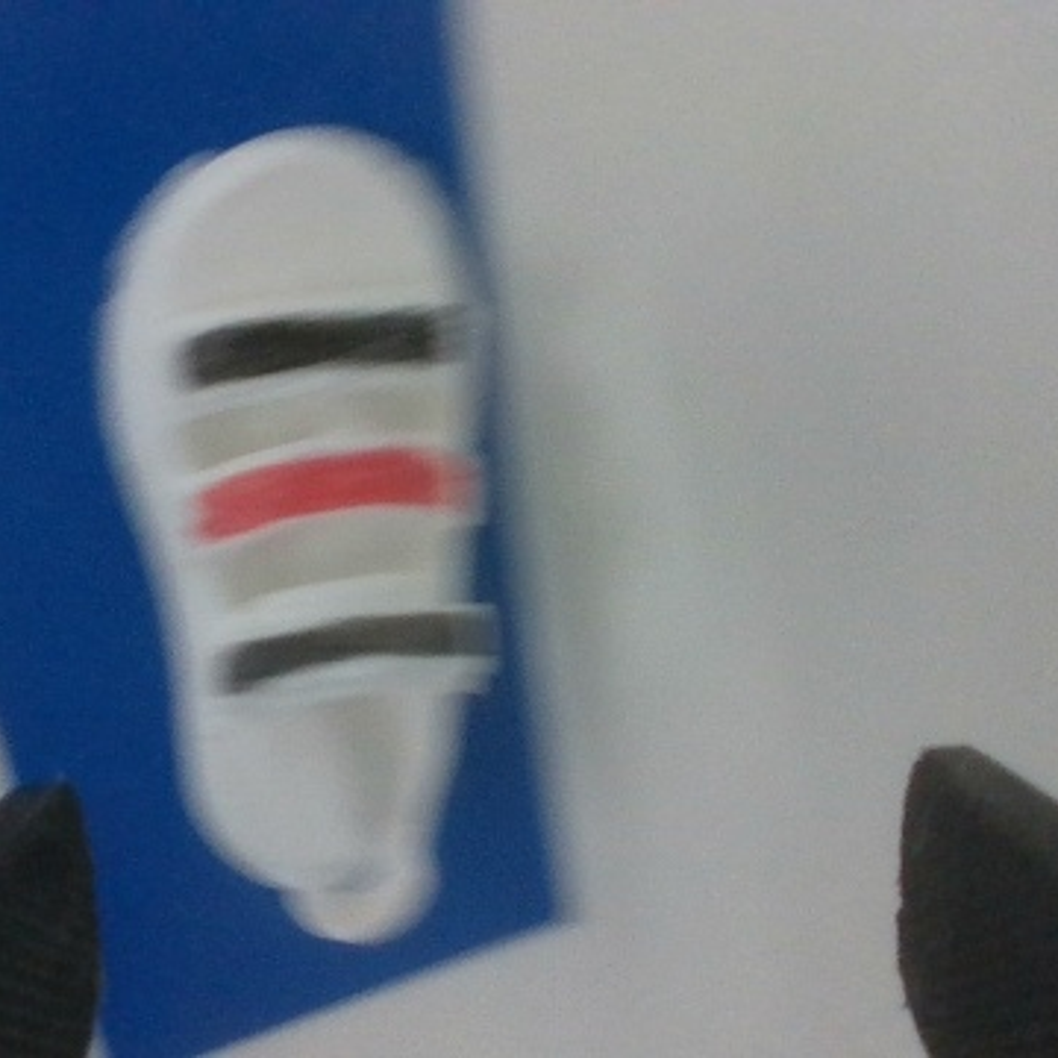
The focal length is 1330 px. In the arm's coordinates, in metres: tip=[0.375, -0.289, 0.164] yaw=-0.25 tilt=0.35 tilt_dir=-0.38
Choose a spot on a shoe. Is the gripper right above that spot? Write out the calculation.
Shoe: at (310, 504)
Going straight down, the gripper lands at: (286, 520)
Offset right in the image: about 0.004 m
Offset up in the image: about 0.002 m
Image right, in the arm's axes = (cos(yaw), sin(yaw)) = (cos(-0.25), sin(-0.25)) = (0.969, -0.247)
Image up, in the arm's axes = (-sin(yaw), cos(yaw)) = (0.247, 0.969)
Move = offset right * image right + offset up * image up = 0.004 * (0.969, -0.247) + 0.002 * (0.247, 0.969) = (0.004, 0.001) m
New position = tip + move = (0.375, -0.289) + (0.004, 0.001) = (0.379, -0.288) m
Length of the move = sqrt(0.004^2 + 0.001^2) = 0.004 m
Lined up (within 0.02 m)? 0.004 < 0.02, so yes
